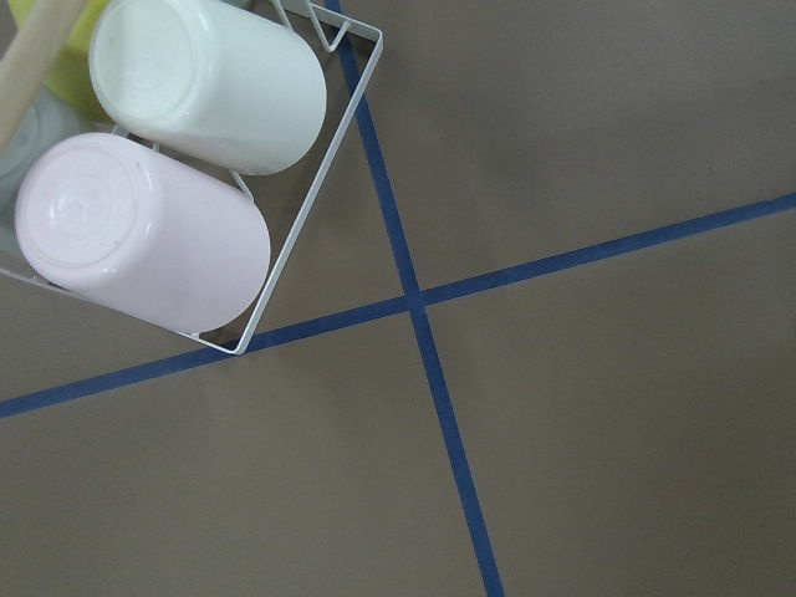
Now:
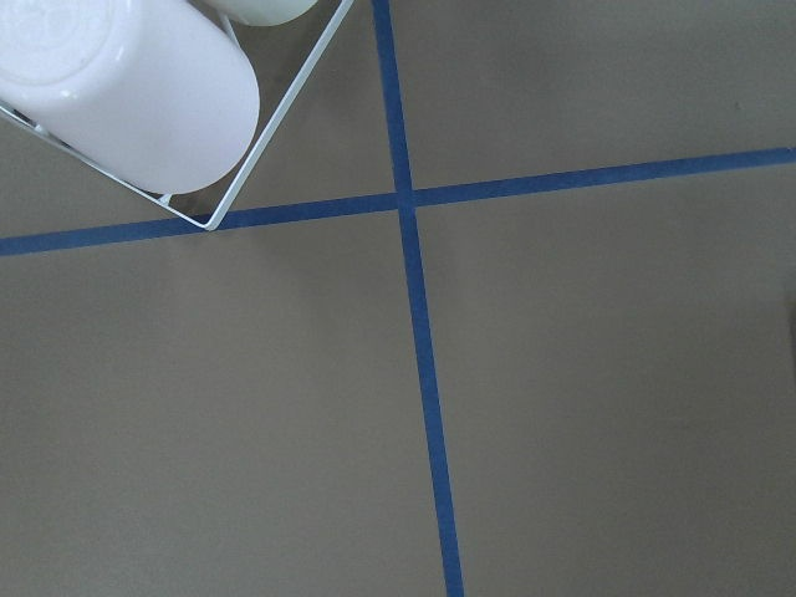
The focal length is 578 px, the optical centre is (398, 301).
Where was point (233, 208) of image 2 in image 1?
[257, 331]
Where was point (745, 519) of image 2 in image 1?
out of view
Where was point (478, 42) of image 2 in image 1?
[460, 152]
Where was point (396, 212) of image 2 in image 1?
[407, 313]
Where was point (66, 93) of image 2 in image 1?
[106, 270]
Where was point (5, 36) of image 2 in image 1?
[52, 230]
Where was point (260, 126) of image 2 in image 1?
[273, 256]
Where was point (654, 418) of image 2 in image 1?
[692, 480]
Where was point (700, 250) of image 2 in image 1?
[704, 308]
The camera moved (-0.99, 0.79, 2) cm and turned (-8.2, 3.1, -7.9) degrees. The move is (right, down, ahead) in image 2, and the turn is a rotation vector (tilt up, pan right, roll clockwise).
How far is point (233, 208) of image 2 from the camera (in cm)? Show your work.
Same point in image 1: (257, 331)
Lens distortion: small
Corrected for the turn = (257, 331) rotated by (8.2, -3.1, 7.9) degrees = (226, 226)
Parallax in y = 226 - 208 = 18 px
Pixels from centre = 226 - 301 = -75 px
Depth = (focal length · move down - pixels from centre · move ahead) / parallax = (578 · 0.79 - (-75) · 2) / 18 = (456.62 - (-150)) / 18 = 606.62 / 18 = 33.7 cm
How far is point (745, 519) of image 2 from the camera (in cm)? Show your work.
Same point in image 1: out of view, so can't triangulate
Depth by eye ≈ 34.1 cm
